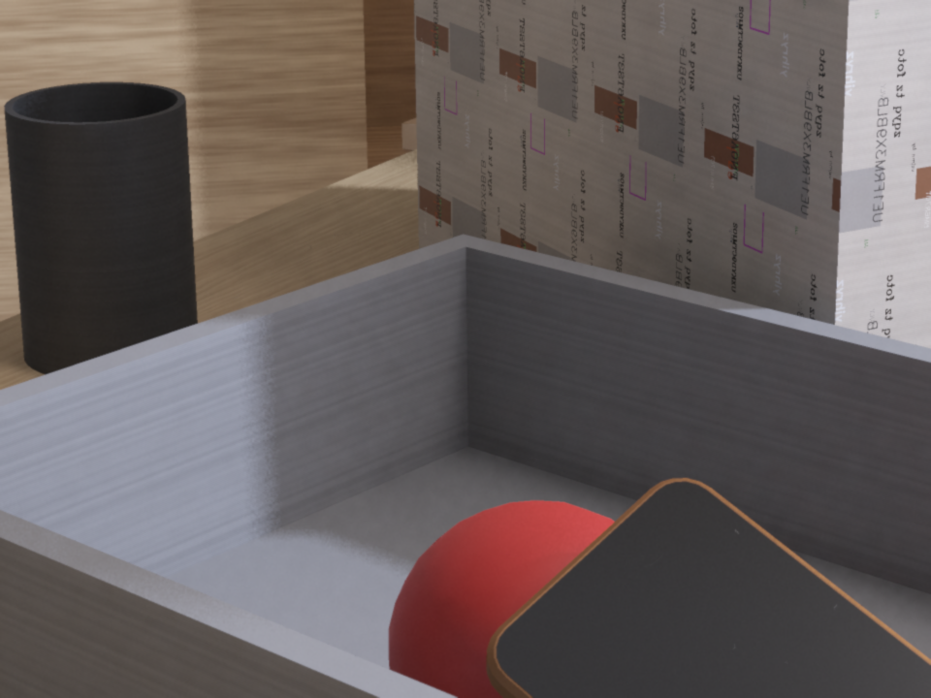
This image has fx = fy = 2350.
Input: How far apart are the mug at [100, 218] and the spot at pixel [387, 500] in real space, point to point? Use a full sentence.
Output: The actual distance between the mug at [100, 218] and the spot at pixel [387, 500] is close to 175 millimeters.
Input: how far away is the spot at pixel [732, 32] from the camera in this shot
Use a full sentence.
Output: The spot at pixel [732, 32] lies at roughly 749 millimeters from the camera.
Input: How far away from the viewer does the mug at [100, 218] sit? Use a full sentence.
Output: The distance between the lens and the mug at [100, 218] is 865 millimeters.
